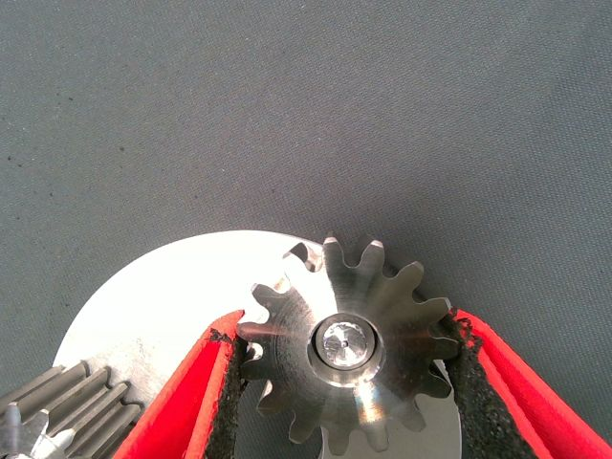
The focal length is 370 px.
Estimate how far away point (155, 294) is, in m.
0.119
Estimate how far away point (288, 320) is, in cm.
8.0
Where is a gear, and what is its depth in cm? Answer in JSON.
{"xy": [347, 346], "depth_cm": 7.8}
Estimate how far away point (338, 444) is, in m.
0.079
